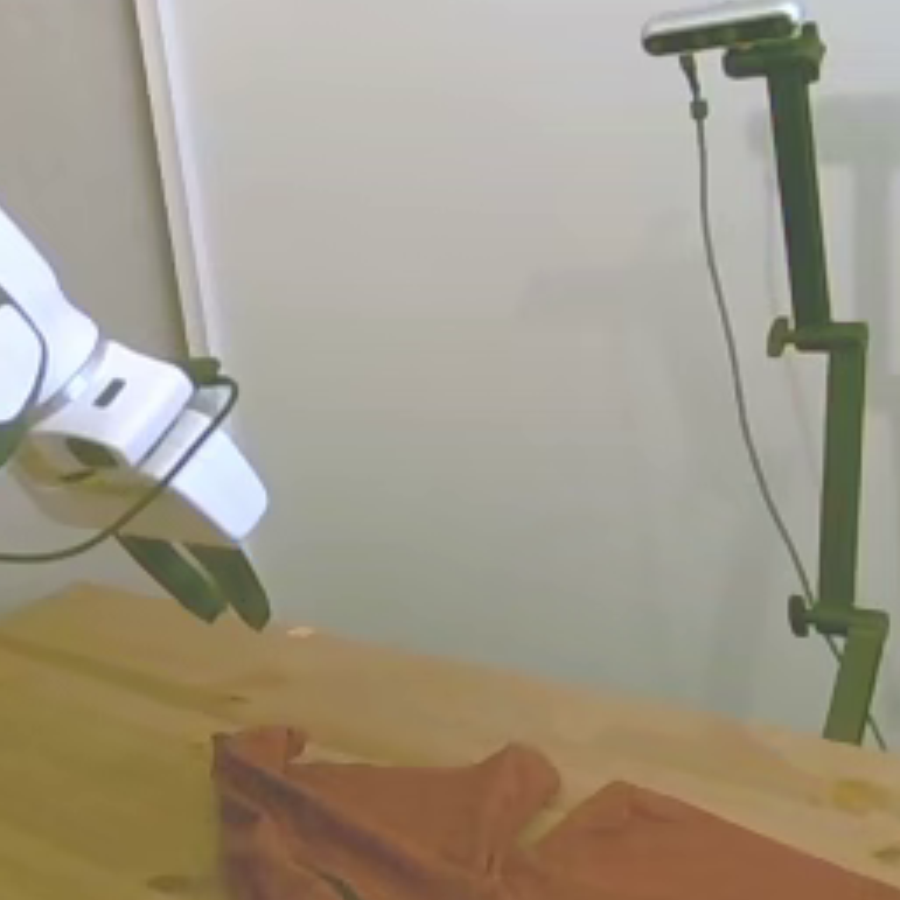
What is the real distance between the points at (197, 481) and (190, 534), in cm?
5.7
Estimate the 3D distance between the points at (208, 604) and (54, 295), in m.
0.252
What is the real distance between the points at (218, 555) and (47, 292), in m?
0.198
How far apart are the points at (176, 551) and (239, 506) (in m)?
0.132
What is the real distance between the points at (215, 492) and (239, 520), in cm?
2.3
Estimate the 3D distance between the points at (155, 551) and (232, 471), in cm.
13.4
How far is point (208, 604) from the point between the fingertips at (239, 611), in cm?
2.2
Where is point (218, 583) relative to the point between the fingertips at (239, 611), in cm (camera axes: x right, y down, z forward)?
-1.2, -2.4, -4.7
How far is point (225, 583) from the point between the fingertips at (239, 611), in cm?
5.7
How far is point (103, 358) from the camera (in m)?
0.797
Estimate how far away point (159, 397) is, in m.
0.770
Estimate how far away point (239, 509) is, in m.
0.788
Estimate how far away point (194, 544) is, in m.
0.848
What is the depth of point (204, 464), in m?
0.776
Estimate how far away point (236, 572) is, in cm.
87.4
